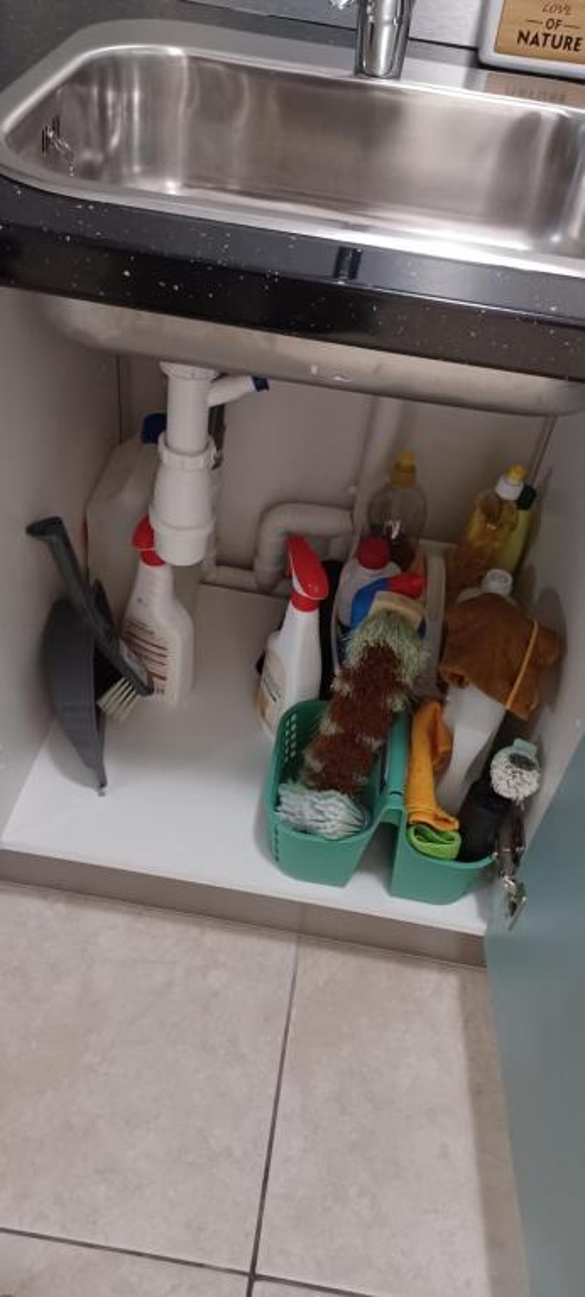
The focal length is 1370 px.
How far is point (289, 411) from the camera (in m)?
1.636
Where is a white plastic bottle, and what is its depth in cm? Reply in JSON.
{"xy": [470, 716], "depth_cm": 144.2}
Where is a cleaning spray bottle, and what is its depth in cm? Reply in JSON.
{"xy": [295, 640], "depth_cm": 151.2}
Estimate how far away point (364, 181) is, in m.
1.362
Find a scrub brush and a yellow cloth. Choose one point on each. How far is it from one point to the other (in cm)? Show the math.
Scrub brush: pixel (354, 727), depth ≈ 142.5 cm
Yellow cloth: pixel (426, 765), depth ≈ 144.3 cm
Difference across the image ≈ 8.8 cm
Depth difference = 144.3 - 142.5 = 1.8 cm
Straight-line distance = √(difference across the image² + depth difference²) = √(8.8² + 1.8²) = 9.0 cm
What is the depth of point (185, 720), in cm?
162.8
